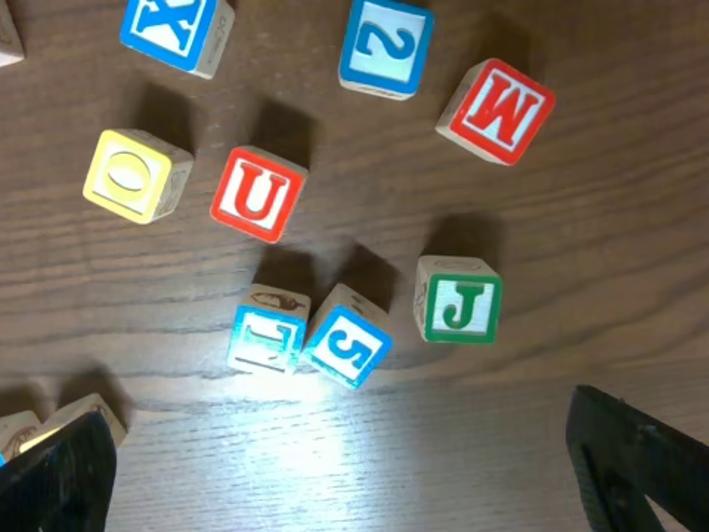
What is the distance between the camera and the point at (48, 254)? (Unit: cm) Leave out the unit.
22.3
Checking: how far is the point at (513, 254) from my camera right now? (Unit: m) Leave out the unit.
0.227
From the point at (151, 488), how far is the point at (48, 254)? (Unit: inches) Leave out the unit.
5.5
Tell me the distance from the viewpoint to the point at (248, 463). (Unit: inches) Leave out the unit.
10.1
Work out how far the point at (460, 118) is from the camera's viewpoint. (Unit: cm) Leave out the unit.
18.1
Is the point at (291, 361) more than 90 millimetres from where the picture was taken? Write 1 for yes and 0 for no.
1
